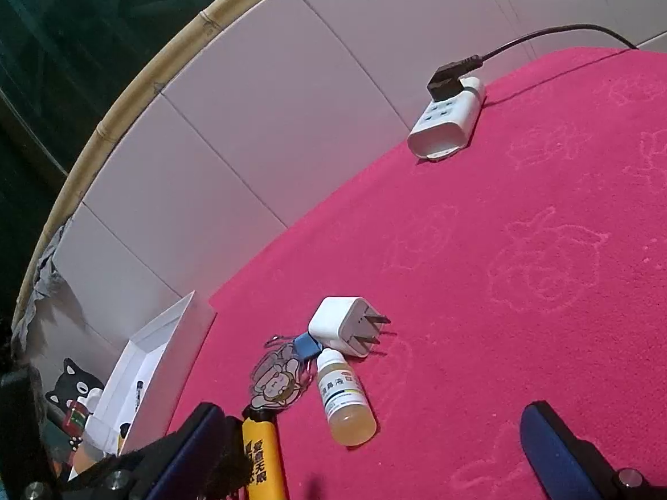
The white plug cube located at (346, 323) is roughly 4.0 centimeters across.
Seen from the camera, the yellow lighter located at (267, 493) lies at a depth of 15.0 centimeters.
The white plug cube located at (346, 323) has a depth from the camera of 17.9 centimeters.
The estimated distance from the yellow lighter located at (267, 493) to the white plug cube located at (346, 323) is 9.7 centimeters.
